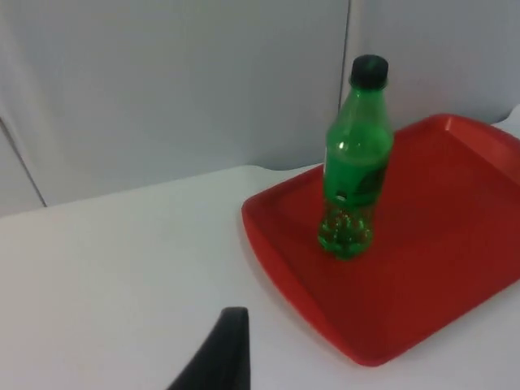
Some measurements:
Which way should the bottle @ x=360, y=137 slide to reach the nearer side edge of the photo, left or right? right
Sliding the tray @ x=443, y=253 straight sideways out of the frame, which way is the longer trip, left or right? left
